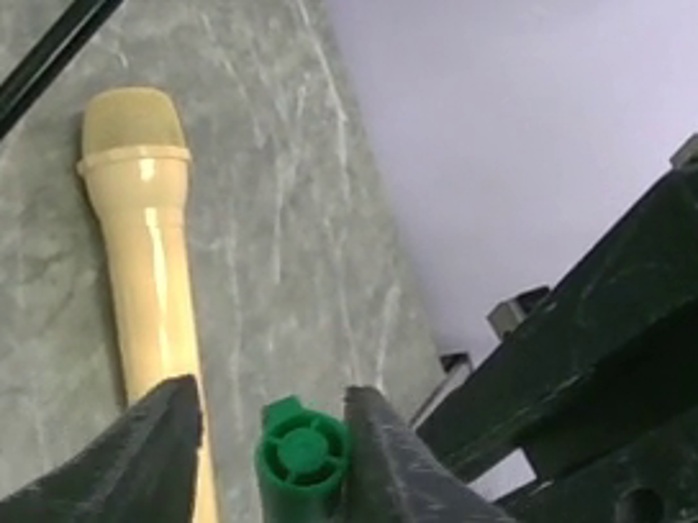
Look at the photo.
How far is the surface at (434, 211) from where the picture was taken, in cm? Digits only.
77.9
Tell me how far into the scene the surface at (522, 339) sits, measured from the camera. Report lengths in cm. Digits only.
19.6
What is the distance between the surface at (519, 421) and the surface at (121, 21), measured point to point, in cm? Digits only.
37.4
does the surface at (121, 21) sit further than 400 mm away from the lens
yes
